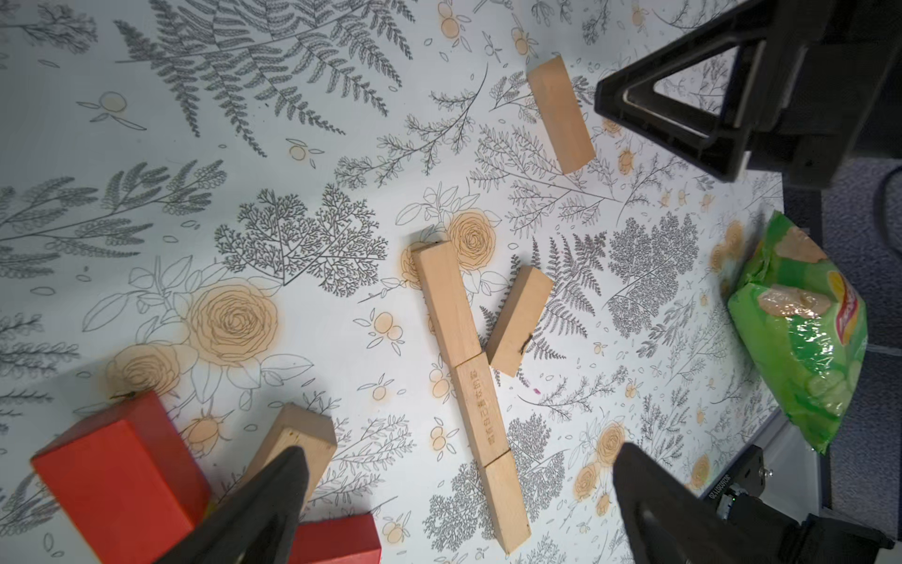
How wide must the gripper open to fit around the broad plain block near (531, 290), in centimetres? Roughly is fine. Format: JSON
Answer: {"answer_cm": 3}
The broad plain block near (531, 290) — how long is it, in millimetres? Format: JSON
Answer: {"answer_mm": 74}
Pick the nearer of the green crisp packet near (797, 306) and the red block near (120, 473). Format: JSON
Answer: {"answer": "red block"}
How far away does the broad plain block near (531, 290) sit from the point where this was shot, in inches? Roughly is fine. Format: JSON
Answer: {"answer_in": 9}
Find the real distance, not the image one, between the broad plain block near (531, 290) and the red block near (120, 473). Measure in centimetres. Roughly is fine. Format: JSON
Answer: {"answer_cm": 23}
